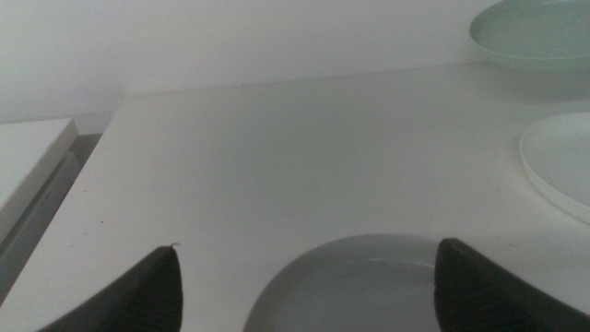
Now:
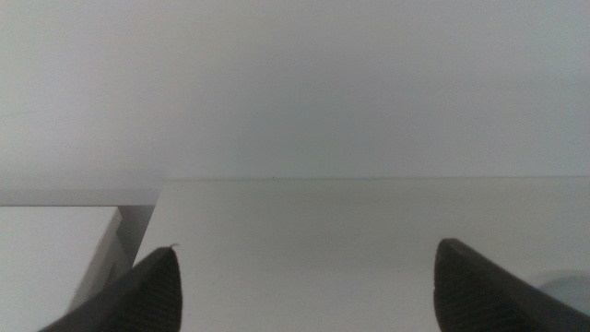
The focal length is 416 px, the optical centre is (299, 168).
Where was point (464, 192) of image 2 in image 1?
[445, 76]
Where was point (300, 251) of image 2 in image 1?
[270, 132]
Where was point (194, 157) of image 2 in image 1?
[150, 64]
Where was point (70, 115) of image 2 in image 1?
[11, 20]
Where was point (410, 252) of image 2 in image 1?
[392, 121]
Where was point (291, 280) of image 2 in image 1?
[262, 154]
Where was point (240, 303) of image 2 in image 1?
[203, 176]
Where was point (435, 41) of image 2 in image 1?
out of view
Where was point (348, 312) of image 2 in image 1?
[328, 170]
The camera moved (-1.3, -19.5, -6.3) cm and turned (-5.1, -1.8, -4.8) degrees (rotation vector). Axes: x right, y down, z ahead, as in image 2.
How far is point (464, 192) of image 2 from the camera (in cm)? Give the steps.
Same point in image 1: (445, 76)
Lens distortion: small
With the camera's turn undone = (445, 76) rotated by (5.1, 1.8, 4.8) degrees = (472, 49)
Shift in y = 49 − 192 = -143 px
Pixels from centre = 49 − 168 = -119 px
Depth = (focal length × move down − pixels from centre × move ahead) / shift = (416 × (-19.5) − (-119) × (-6.3)) / (-143) = (-8112 − 749.7) / (-143) = -8861.7 / (-143) = 62.0 cm
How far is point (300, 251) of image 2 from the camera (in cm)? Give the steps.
Same point in image 1: (270, 132)
Lens distortion: small
With the camera's turn undone = (270, 132) rotated by (5.1, 1.8, 4.8) degrees = (288, 93)
Shift in y = 93 − 251 = -158 px
Pixels from centre = 93 − 168 = -75 px
Depth = (focal length × move down − pixels from centre × move ahead) / shift = (416 × (-19.5) − (-75) × (-6.3)) / (-158) = (-8112 − 472.5) / (-158) = -8584.5 / (-158) = 54.3 cm
